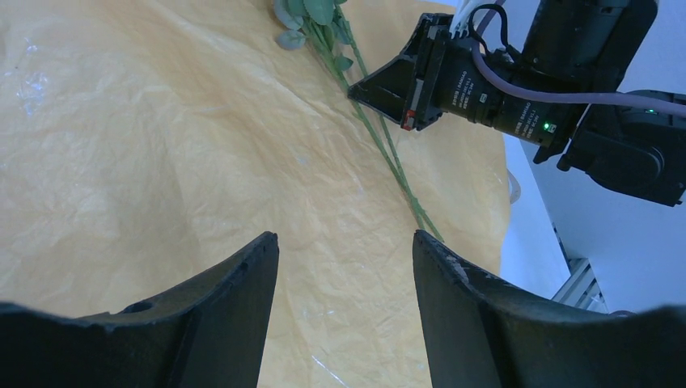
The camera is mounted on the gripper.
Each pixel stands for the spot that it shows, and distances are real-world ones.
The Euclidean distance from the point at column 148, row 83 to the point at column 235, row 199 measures 10.6cm.
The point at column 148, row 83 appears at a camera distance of 25.5cm.
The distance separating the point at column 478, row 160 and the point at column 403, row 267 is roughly 21.1cm.
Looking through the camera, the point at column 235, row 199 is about 28.0cm away.
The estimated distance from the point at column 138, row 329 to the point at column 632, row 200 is 75.3cm.
